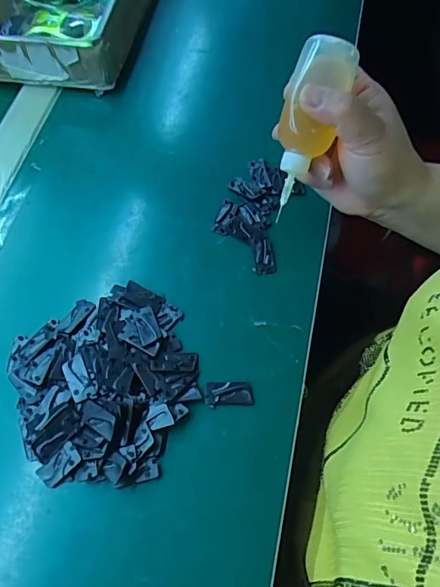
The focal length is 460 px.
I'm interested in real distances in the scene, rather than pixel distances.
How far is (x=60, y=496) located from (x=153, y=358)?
113 millimetres

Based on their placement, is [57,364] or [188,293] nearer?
[57,364]

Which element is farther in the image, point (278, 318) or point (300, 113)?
point (278, 318)

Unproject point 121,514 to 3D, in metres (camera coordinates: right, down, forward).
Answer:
(-0.067, 0.149, 0.308)

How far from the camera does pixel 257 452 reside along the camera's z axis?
32.6 centimetres

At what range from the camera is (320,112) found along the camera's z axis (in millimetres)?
293

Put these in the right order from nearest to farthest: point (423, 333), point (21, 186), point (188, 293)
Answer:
1. point (423, 333)
2. point (188, 293)
3. point (21, 186)

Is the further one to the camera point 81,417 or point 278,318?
point 278,318

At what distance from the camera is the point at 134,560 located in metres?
0.295

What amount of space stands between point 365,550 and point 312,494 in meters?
0.141

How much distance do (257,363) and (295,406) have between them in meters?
0.043

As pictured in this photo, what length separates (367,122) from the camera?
29.9cm

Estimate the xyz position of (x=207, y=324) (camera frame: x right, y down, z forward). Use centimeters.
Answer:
(-1.0, 2.5, 36.6)

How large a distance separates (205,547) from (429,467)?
0.559ft

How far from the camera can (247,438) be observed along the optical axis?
1.081 feet

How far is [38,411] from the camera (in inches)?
12.83

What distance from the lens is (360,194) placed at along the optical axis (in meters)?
0.336

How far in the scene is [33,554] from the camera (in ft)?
0.980

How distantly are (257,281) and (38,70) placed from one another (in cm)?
32.1

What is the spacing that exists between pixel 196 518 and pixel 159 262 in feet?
0.662

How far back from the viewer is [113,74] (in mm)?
468

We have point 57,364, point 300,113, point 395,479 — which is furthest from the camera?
point 57,364

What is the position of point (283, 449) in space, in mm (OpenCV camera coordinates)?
(45, 112, 327)
